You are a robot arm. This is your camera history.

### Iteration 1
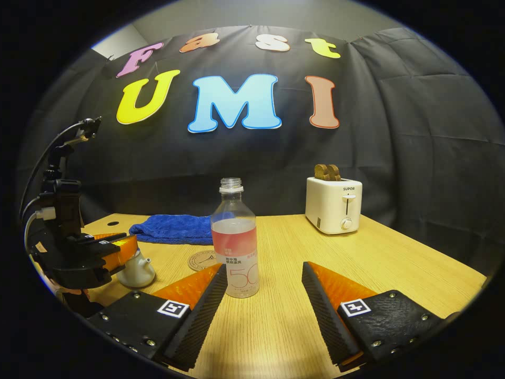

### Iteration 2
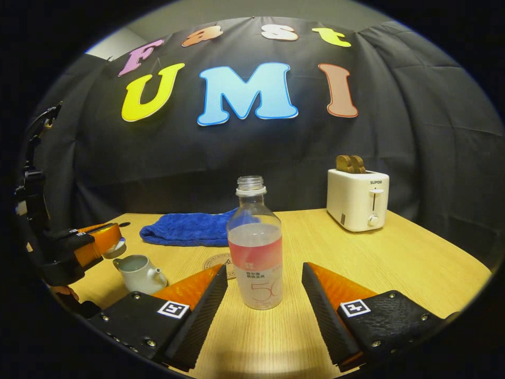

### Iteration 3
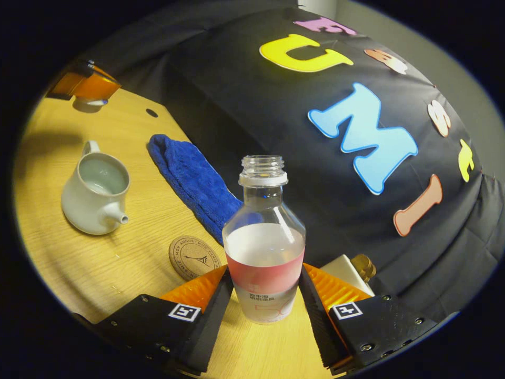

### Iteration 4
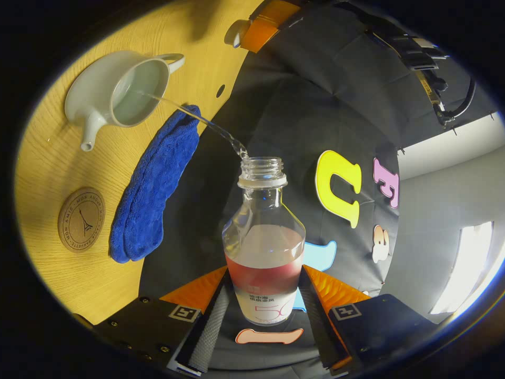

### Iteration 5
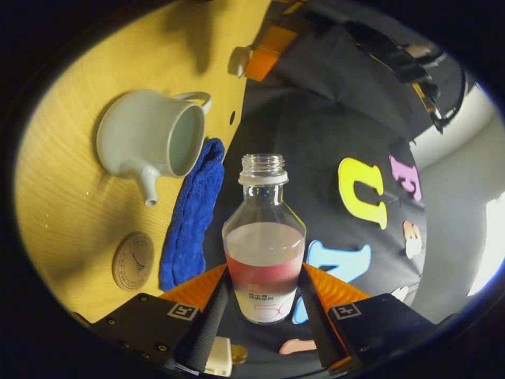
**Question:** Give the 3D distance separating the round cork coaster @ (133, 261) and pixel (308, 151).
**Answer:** Looks like 0.72 m.

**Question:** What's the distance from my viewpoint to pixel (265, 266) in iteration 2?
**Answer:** Looks like 0.15 m.

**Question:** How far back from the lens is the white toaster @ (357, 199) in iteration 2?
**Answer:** It's 0.33 m away.

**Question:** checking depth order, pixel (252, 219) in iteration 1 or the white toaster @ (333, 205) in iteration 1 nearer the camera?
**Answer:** I'd say pixel (252, 219) in iteration 1.

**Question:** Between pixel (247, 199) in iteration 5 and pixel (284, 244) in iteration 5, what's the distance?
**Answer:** approx 0.04 m

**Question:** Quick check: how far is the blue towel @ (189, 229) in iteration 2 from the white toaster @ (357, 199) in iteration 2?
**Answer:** About 0.43 m, straight-line.

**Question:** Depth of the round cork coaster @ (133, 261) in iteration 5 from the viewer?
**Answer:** About 0.14 m.

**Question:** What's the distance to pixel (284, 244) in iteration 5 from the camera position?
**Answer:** Approximately 0.10 m.

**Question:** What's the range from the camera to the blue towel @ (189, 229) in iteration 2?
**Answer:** Its depth is about 0.42 m.

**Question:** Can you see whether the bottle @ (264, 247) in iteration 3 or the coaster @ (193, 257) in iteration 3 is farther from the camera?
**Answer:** My answer is the coaster.

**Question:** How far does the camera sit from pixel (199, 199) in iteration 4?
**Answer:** Depth: 0.49 m.

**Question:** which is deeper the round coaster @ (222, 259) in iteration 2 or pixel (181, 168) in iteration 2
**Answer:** Pixel (181, 168) in iteration 2, by depth.

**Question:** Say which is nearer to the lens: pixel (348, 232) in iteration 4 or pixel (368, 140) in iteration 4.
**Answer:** Closer: pixel (348, 232) in iteration 4

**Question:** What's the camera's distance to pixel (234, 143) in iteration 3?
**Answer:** Roughly 0.53 m from the viewpoint.

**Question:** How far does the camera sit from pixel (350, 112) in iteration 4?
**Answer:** Roughly 0.91 m from the viewpoint.

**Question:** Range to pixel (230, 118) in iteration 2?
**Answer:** Its depth is about 0.53 m.

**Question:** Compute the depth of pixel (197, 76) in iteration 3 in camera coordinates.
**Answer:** Depth: 0.53 m.

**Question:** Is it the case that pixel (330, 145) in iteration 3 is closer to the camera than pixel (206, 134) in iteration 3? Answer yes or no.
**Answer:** yes

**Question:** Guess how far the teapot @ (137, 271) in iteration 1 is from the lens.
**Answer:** That's 0.19 m.

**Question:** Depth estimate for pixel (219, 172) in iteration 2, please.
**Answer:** Somewhere near 0.58 m.

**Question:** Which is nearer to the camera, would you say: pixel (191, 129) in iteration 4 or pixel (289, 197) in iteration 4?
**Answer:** It looks like pixel (191, 129) in iteration 4 is nearer.

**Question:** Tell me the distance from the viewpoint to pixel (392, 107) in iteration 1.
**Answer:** It's 0.46 m away.

